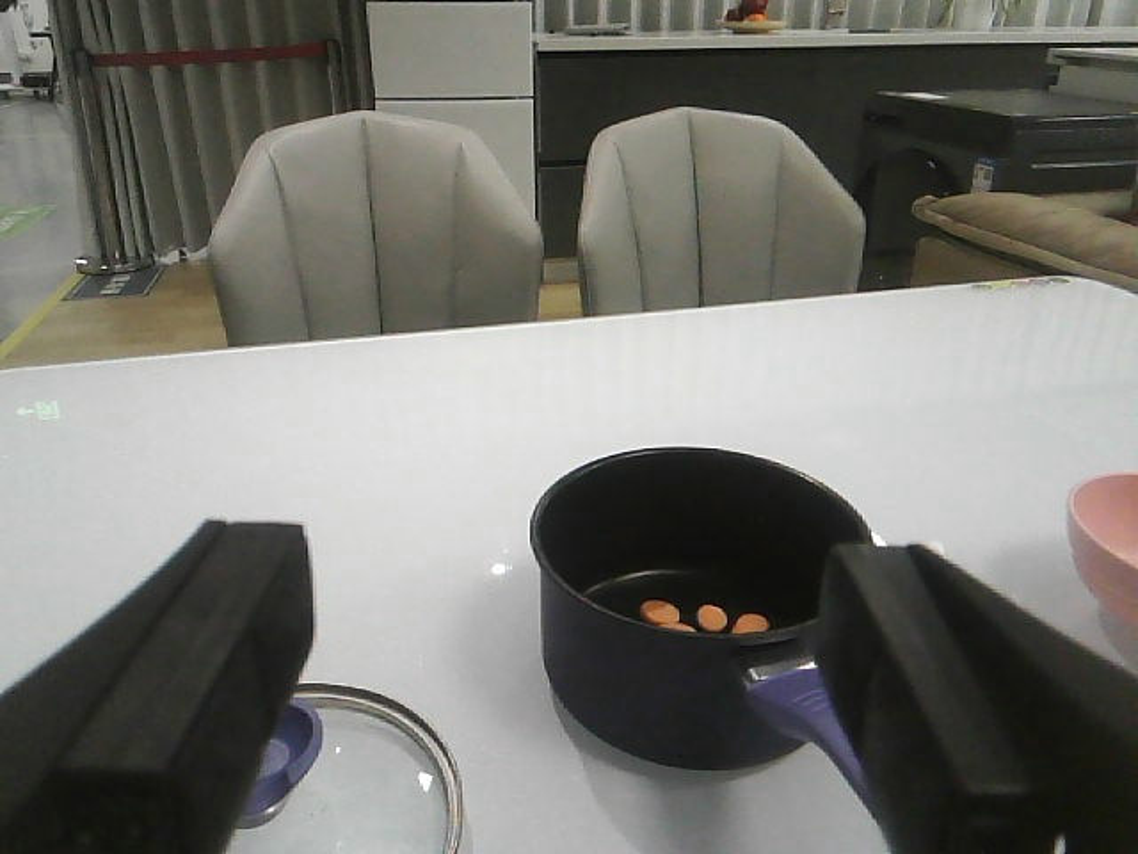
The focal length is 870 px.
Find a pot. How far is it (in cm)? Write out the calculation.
Location: (694, 596)
Opposite edges: (629, 753), (725, 453)
Size in pixels = √((725 - 629)² + (753 - 453)²) = 315 px
Physical size ≈ 17.2 cm
Depth = focal length · physical size / size in pixels = 870 · 17.2 / 315 = 47.5 cm
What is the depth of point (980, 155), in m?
2.000
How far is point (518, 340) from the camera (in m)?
0.922
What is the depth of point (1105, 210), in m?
1.926
